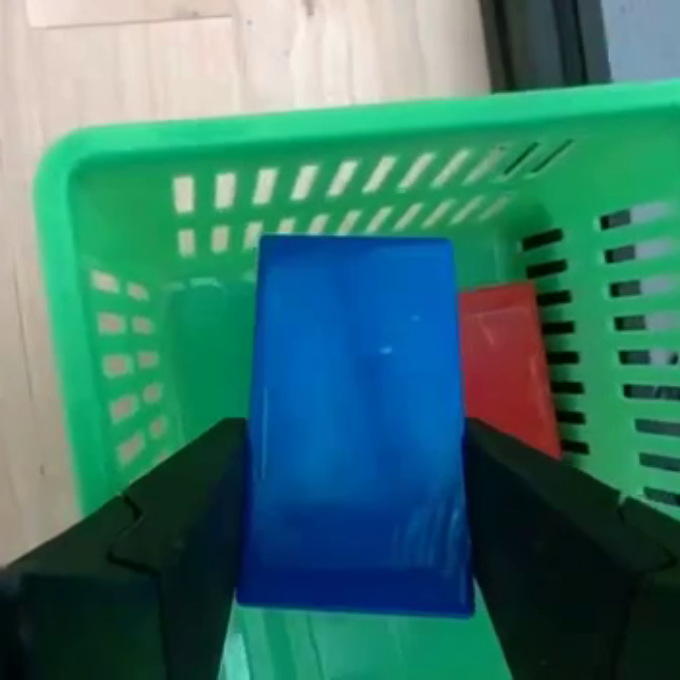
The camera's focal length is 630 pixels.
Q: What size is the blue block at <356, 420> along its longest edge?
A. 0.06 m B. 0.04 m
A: A. 0.06 m
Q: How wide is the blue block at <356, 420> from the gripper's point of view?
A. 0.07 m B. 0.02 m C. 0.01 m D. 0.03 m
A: D. 0.03 m
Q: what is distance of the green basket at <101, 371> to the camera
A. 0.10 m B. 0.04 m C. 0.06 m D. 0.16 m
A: A. 0.10 m
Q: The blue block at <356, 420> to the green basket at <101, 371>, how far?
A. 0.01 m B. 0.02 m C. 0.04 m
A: C. 0.04 m
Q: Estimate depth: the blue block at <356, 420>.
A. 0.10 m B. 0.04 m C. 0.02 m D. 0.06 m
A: A. 0.10 m
